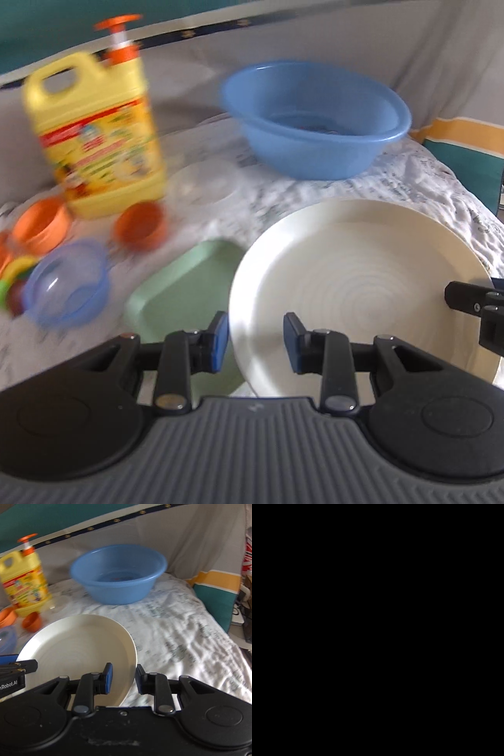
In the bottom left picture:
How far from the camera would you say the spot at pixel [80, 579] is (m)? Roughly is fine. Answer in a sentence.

The spot at pixel [80, 579] has a depth from the camera of 0.32 m.

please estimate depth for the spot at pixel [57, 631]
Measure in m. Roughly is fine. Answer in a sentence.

In this image, the depth of the spot at pixel [57, 631] is roughly 0.21 m.

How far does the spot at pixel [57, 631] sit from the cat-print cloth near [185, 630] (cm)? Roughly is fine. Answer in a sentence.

As the crow flies, the cat-print cloth near [185, 630] to the spot at pixel [57, 631] is 26 cm.

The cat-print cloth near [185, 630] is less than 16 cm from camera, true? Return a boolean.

False

